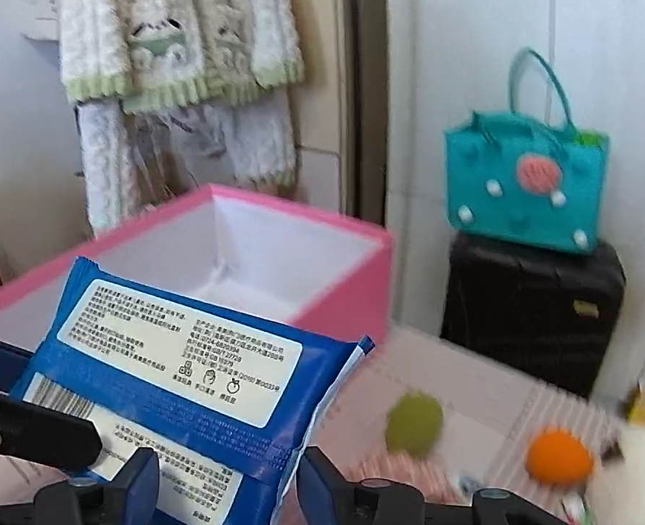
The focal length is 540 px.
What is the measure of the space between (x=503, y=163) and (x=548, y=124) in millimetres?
199

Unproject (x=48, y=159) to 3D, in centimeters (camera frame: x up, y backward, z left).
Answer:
(33.2, -145.7, 79.9)

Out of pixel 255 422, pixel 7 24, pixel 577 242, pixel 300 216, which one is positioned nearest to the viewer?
pixel 255 422

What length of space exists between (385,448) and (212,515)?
0.250 meters

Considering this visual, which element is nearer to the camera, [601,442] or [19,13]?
[601,442]

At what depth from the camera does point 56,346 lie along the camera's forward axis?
0.178 m

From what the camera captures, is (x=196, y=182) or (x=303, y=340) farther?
(x=196, y=182)

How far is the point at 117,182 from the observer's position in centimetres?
105.6

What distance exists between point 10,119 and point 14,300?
1.244 meters

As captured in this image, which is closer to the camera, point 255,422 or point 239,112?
point 255,422

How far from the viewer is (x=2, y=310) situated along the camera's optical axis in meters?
0.340

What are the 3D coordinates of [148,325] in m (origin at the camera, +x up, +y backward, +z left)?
(-0.021, -0.176, 0.059)

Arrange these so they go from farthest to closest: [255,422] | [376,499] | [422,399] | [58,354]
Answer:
[422,399] → [58,354] → [255,422] → [376,499]

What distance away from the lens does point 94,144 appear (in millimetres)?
1014

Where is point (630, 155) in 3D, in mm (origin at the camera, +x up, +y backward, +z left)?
(228, -933, -613)

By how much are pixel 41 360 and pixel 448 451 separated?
291 mm

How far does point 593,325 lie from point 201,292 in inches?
28.24

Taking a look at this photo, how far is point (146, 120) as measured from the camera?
1.517 metres

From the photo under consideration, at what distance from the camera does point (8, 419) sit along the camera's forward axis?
12.5cm

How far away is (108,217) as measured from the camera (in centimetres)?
107.7

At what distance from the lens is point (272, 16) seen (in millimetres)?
1118

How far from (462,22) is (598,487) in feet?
3.049

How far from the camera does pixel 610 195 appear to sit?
0.984m
